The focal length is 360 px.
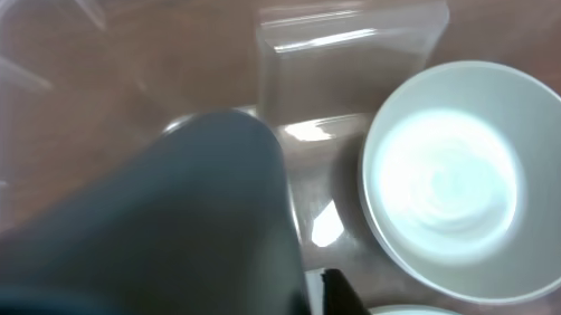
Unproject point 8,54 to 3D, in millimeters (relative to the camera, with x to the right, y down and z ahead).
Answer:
(-93, -36, 129)

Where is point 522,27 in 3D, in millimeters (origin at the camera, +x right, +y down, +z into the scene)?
(185, -100, 263)

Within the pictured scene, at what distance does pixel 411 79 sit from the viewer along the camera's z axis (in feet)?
0.623

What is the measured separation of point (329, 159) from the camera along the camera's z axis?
248 mm

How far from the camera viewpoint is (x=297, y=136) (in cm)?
25.2

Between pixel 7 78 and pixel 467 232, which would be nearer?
pixel 7 78

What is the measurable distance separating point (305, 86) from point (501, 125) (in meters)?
0.118

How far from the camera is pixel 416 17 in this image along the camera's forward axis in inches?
6.39

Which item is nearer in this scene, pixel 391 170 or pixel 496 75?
pixel 496 75

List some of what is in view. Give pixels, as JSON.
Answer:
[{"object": "dark cup", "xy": [167, 244]}]

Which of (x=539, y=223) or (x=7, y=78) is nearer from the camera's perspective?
(x=7, y=78)

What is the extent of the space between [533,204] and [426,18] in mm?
126

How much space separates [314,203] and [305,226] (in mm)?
16

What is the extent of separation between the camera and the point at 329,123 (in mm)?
253

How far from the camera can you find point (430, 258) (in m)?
0.205

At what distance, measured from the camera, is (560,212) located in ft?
0.603

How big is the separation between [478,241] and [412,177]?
2.12 inches

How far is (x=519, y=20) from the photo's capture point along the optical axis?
0.852ft
